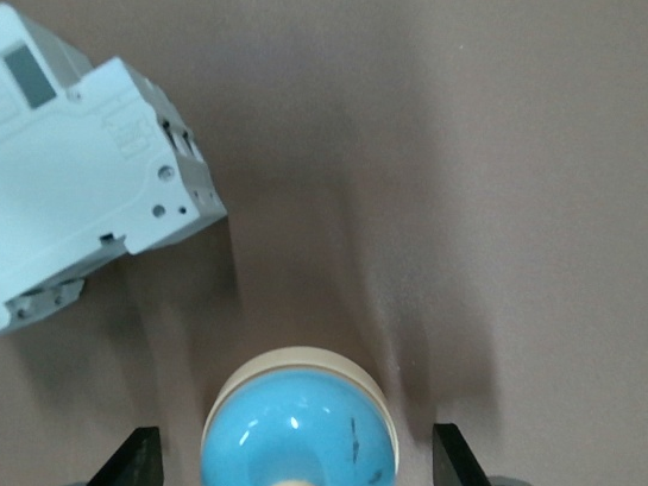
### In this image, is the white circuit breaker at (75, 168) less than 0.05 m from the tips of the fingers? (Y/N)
N

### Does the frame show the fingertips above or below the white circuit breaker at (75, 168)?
below

